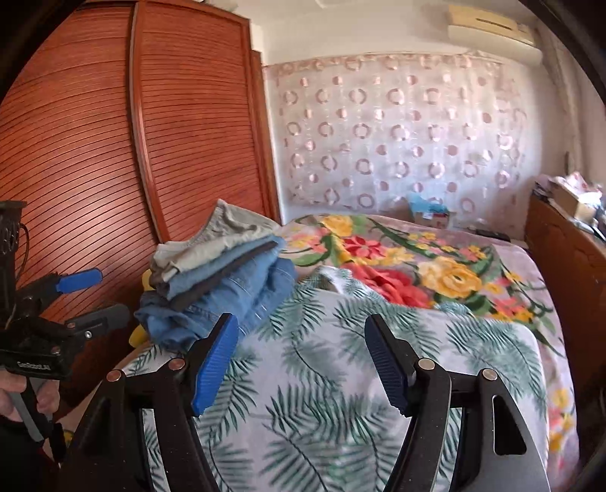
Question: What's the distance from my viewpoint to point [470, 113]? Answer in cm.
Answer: 118.7 cm.

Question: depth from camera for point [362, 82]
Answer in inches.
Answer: 57.9 in.

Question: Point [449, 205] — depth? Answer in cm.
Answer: 163.0 cm.

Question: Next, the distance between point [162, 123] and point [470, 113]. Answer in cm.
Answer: 201.6 cm.

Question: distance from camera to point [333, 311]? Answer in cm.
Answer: 42.6 cm.

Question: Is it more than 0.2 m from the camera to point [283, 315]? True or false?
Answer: True.

